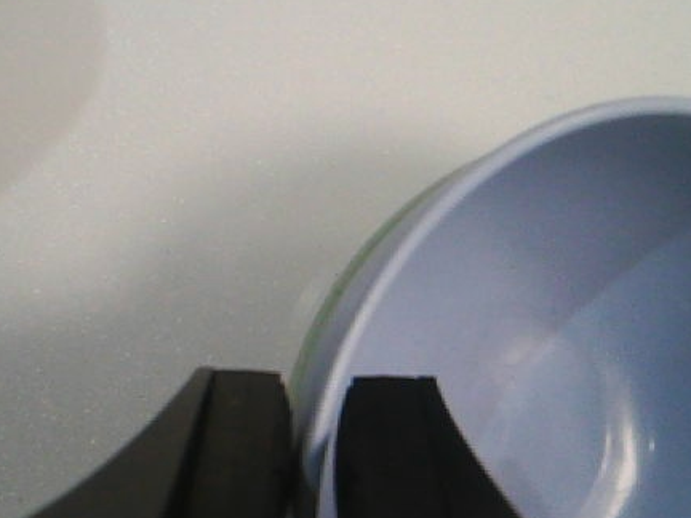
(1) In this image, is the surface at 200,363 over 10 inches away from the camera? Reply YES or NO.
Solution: NO.
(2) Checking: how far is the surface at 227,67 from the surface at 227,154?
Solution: 0.9 inches.
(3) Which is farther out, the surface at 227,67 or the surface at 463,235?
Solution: The surface at 227,67.
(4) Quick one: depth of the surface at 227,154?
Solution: 8.2 inches.
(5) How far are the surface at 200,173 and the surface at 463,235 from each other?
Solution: 3.1 inches.
